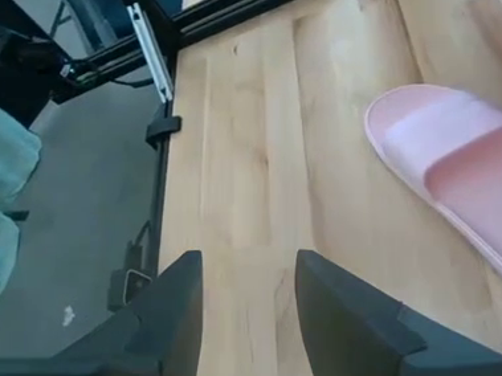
<question>Fingertips to the pink slide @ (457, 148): how far? Reply in plain English.</question>
<answer>From the end effector fingertips to the pink slide it is 12.2 inches.</answer>
